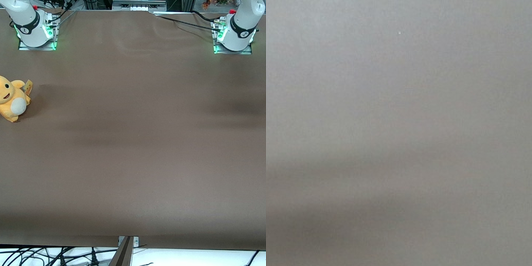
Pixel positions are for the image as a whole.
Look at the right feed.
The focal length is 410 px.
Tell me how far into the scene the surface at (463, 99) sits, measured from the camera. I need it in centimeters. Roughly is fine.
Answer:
about 60 cm
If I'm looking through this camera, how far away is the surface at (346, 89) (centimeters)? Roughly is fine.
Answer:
about 57 cm
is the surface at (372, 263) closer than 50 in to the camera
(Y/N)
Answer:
Y
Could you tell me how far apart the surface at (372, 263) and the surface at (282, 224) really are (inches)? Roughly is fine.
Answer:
about 6 in
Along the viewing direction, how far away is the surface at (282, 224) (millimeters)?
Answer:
about 586 mm
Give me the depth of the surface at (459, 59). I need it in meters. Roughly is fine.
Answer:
about 0.59 m
